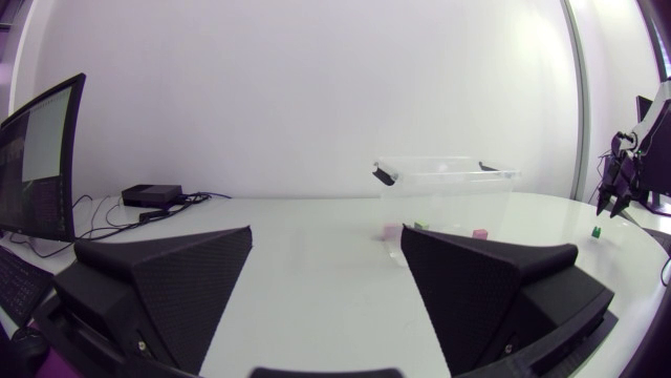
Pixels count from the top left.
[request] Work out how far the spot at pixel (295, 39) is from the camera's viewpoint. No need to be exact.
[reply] 70 cm from the camera.
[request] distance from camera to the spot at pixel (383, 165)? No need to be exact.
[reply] The depth is 44 cm.
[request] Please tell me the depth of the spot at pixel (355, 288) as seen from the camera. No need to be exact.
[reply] Close to 35 cm.
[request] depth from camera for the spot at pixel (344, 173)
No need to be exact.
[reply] Roughly 80 cm from the viewpoint.
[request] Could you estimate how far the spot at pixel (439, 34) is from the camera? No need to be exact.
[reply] The camera is 69 cm from the spot at pixel (439, 34).
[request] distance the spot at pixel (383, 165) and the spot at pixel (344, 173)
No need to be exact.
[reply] Close to 37 cm.
